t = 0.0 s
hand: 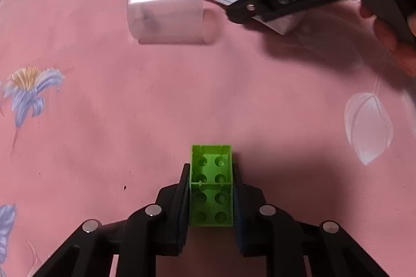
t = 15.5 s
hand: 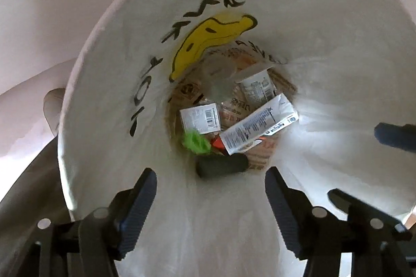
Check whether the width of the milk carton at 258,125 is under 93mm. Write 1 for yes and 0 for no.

1

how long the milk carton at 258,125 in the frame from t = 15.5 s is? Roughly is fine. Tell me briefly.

119mm or so.

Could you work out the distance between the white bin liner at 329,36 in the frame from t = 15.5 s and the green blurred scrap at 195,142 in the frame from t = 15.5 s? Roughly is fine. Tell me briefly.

Close to 231mm.

